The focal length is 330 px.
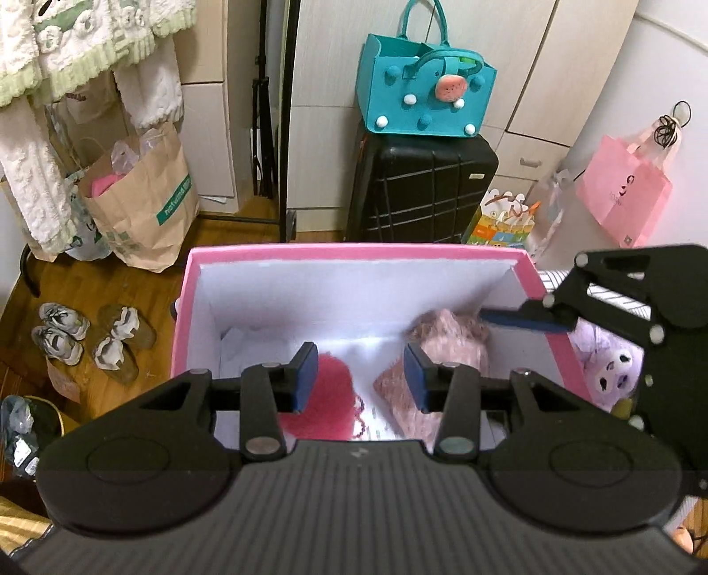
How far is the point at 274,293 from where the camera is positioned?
192 mm

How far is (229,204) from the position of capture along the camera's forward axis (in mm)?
1158

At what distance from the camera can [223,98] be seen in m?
0.826

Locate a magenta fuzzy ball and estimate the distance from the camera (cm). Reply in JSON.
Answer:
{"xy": [323, 389], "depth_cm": 19.7}

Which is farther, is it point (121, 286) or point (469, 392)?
point (121, 286)

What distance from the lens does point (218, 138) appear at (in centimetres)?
93.4

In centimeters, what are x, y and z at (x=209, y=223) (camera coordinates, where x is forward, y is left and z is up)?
(114.4, 55.6, 18.8)

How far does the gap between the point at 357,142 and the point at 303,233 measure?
46.8cm

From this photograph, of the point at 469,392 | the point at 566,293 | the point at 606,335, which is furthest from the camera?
the point at 606,335

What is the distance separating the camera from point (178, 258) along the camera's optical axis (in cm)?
102.5

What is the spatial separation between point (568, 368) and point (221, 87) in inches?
40.06

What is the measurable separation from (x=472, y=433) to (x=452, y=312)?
0.184 m

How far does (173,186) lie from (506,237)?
115.7 cm

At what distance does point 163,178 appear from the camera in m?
0.736

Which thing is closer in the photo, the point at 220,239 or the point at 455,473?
the point at 455,473

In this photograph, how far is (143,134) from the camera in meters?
0.689

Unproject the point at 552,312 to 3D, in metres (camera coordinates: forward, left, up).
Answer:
(0.147, -0.099, -0.020)

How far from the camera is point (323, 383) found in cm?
19.9
